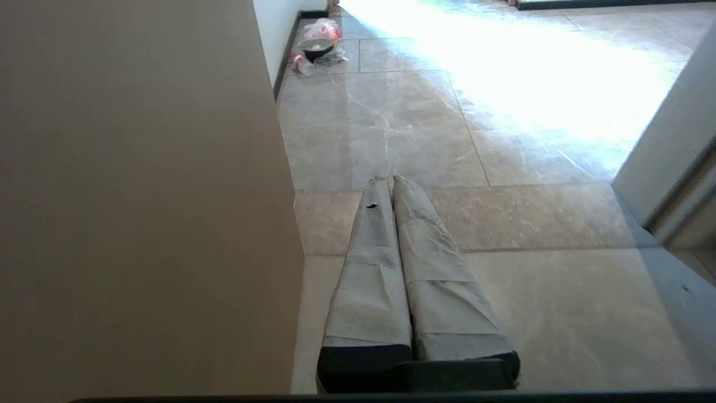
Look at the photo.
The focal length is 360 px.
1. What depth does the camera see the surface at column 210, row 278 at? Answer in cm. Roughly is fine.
38 cm.
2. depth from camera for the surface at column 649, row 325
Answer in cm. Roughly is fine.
81 cm.
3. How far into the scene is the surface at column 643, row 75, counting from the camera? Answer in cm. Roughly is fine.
163 cm.
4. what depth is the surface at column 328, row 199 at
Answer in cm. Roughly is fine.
113 cm.
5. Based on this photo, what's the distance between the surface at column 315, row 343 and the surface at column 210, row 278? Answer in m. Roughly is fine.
0.49 m.
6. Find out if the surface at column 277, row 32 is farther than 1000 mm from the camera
Yes.
